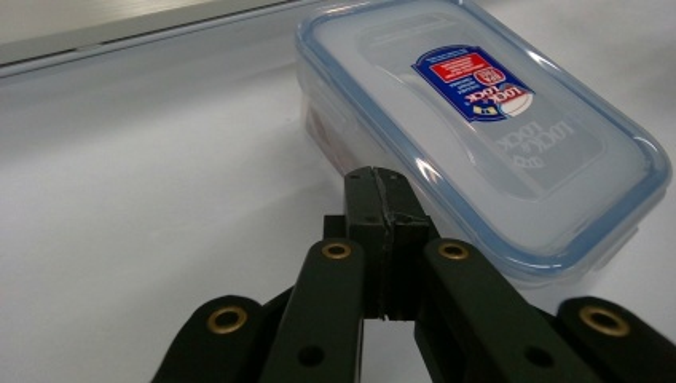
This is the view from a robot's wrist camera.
How much farther point (x=638, y=291) is than point (x=50, y=278) from the camera: 37 mm.
